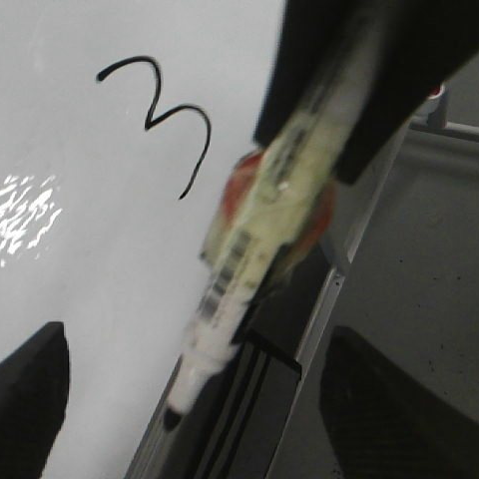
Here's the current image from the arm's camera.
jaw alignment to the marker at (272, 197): 18 millimetres to the right, 37 millimetres up
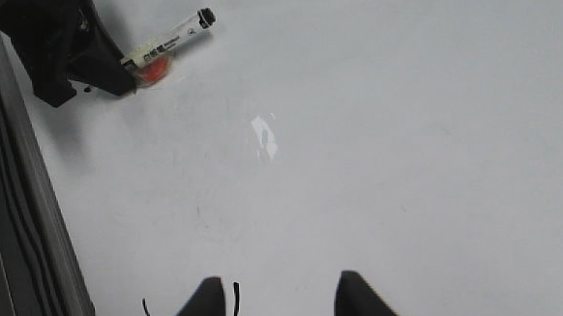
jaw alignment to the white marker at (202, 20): 66 millimetres to the left, 56 millimetres up
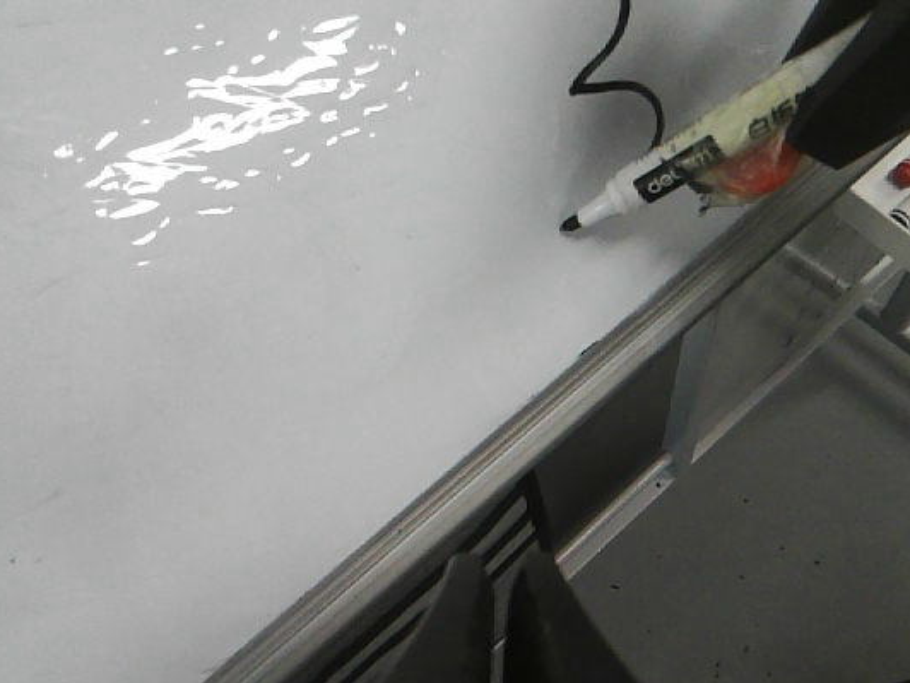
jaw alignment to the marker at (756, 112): 73 millimetres to the right, 58 millimetres up
